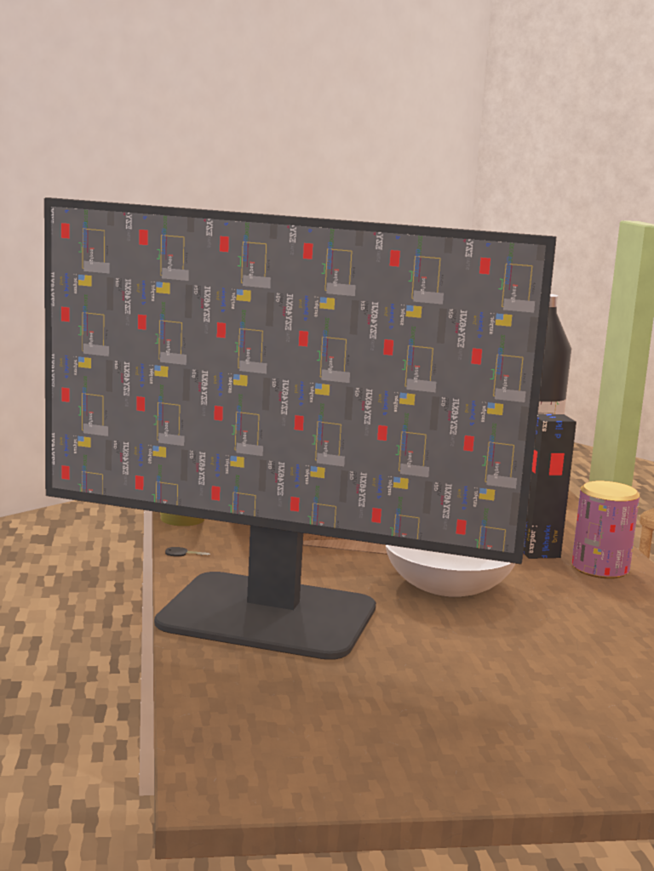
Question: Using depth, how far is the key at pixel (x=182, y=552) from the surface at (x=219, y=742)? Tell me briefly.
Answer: Around 0.47 m, point to point.

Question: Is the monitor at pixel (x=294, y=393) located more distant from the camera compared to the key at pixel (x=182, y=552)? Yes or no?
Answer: No.

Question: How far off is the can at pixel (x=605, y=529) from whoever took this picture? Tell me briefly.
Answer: 1.45 m from the camera.

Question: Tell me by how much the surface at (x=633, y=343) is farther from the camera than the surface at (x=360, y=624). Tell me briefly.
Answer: Roughly 1.62 m farther from the camera.

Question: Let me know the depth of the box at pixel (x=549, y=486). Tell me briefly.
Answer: Roughly 1.50 m from the viewpoint.

